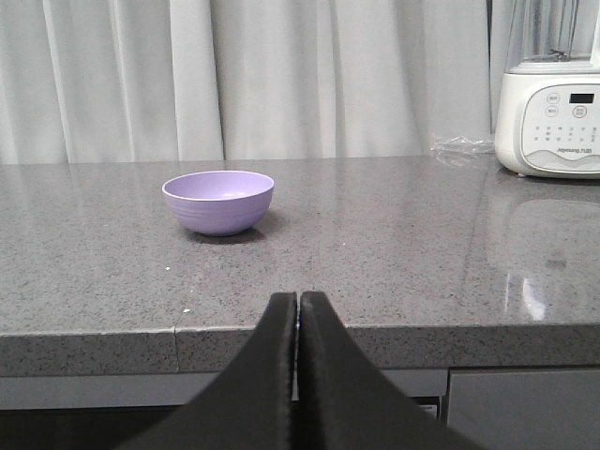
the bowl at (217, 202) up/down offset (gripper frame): down 9.8 cm
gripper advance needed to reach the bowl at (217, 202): 37.1 cm
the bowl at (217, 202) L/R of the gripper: left
